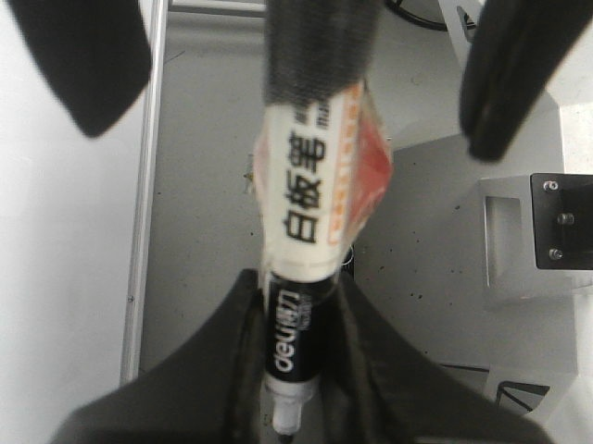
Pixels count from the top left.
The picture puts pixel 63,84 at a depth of 8.0 cm.
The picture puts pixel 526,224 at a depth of 35.3 cm.
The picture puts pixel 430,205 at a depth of 66.9 cm.
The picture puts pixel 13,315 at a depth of 30.1 cm.
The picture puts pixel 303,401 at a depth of 11.0 cm.
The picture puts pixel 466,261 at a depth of 57.9 cm.
